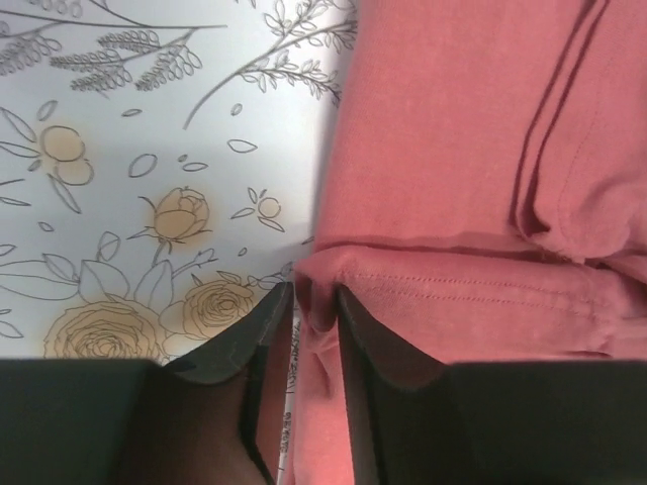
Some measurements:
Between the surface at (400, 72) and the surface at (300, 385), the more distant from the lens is the surface at (300, 385).
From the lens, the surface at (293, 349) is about 16.0 cm away.
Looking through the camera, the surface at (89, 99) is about 10.9 cm away.
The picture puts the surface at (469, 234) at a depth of 15.3 cm.
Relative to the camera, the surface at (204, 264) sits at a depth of 14.0 cm.
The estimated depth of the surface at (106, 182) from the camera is 11.9 cm.
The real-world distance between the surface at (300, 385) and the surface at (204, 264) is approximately 6.6 cm.
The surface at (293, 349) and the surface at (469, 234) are 8.3 cm apart.
